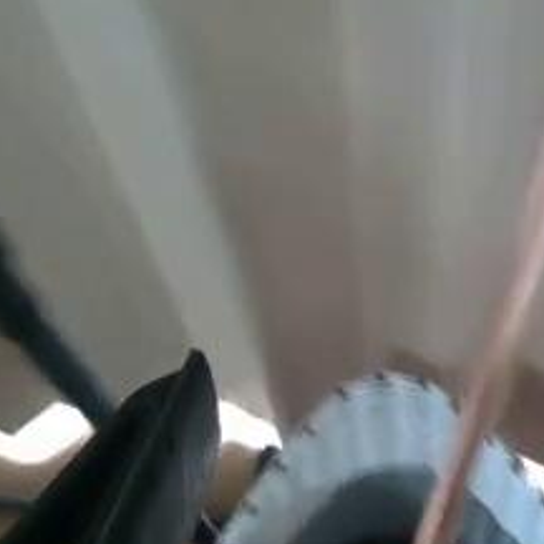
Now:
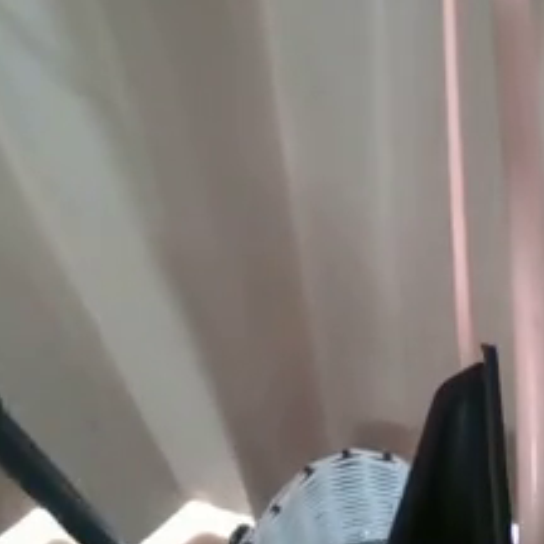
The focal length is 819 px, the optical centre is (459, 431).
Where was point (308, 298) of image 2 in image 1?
[358, 217]
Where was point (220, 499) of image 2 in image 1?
[252, 410]
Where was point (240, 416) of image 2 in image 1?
[278, 332]
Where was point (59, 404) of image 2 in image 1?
[96, 307]
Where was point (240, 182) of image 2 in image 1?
[299, 90]
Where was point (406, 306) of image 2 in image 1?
[458, 231]
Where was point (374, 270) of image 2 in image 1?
[428, 192]
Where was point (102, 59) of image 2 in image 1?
out of view
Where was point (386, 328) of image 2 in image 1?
[435, 253]
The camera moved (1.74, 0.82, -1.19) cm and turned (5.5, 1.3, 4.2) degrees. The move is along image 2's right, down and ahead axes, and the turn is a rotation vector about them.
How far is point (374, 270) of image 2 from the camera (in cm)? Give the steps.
Match in image 1: (428, 192)
Lens distortion: small
Without the rotation = (428, 192) rotated by (-5.5, -1.3, -4.2) degrees = (396, 278)
Parallax in x = 396 - 374 = 22 px
Pixels from centre = 396 - 459 = -63 px
Depth = (focal length * move right - pixels from centre * move ahead) / parallax = (819 * 1.74 - (-63) * (-1.19)) / 22 = (1425.06 - 74.97) / 22 = 1350.09 / 22 = 61.4 cm
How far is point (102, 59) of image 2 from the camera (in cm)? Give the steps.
Match in image 1: out of view, so can't triangulate
Estimated depth ~ 42.4 cm
